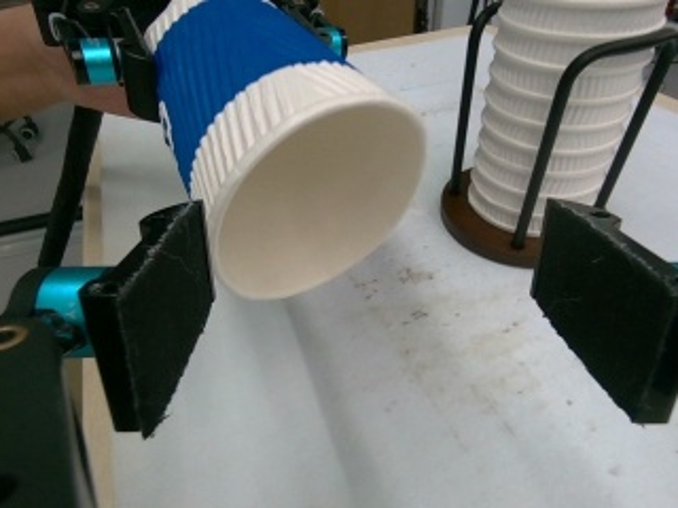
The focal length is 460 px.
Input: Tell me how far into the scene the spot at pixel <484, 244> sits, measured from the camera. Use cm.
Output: 28.1 centimetres
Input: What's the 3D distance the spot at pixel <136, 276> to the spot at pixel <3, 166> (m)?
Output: 1.947 metres
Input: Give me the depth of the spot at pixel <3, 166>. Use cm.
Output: 160.8 centimetres
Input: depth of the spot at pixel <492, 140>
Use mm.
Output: 267 millimetres
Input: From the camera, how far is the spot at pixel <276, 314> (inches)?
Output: 10.1 inches
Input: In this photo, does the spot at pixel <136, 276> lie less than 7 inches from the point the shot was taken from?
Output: Yep
